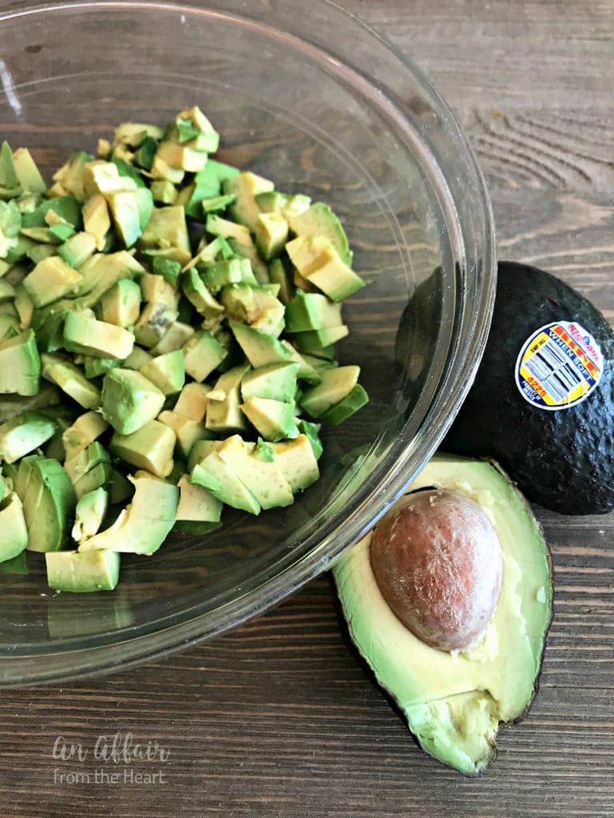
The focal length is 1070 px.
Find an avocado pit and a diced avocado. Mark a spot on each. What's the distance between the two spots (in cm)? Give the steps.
Avocado pit: at (439, 568), depth ≈ 31.8 cm
Diced avocado: at (139, 518), depth ≈ 32.1 cm
Offset across the image ≈ 9.0 cm
Depth offset = 32.1 - 31.8 = 0.3 cm
Distance = √(offset across the image² + depth offset²) = √(9.0² + 0.3²) = 9.0 cm
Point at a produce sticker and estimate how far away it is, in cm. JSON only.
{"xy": [558, 366], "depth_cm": 33.2}
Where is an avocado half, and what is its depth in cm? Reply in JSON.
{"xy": [483, 669], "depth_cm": 32.3}
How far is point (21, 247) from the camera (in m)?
0.35
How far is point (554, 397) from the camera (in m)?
0.33
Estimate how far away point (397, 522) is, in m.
0.33
